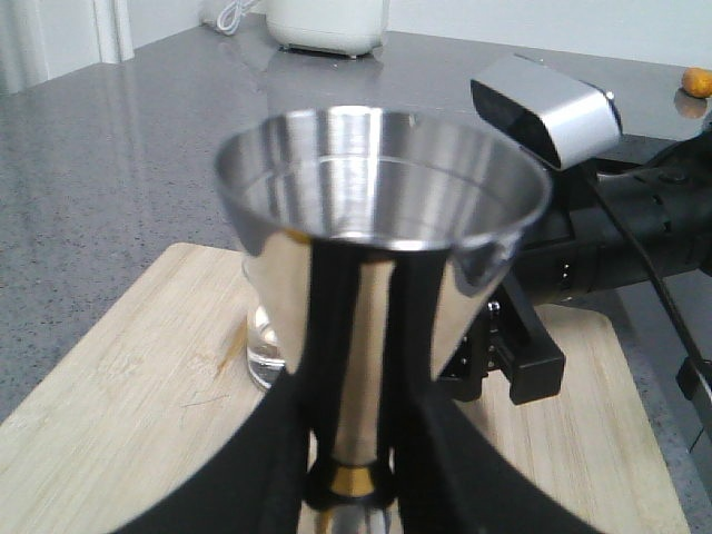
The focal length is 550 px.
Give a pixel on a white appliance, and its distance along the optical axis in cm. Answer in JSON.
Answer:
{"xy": [329, 21], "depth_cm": 91.6}

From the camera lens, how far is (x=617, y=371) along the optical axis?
29.4cm

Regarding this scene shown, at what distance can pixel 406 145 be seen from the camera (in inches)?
4.14

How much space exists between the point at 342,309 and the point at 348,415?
26 millimetres

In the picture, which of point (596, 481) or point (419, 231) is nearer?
point (419, 231)

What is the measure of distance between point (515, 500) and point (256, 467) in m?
0.034

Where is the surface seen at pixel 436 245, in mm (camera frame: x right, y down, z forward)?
(9, 0, 63)

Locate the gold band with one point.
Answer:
(354, 480)

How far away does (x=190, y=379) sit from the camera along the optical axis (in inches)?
10.22

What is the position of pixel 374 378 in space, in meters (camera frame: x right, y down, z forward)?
(0.003, 0.020, 0.080)

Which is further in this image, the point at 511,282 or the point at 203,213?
the point at 203,213

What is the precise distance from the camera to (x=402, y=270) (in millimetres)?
64

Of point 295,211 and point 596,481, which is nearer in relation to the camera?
point 295,211

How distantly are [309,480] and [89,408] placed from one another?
7.06 inches

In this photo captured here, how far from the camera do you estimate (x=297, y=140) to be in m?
0.101

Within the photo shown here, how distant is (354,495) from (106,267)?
1.022 feet

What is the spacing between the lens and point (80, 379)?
0.253 metres

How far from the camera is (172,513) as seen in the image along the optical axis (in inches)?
2.50

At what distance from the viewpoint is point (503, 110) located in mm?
225
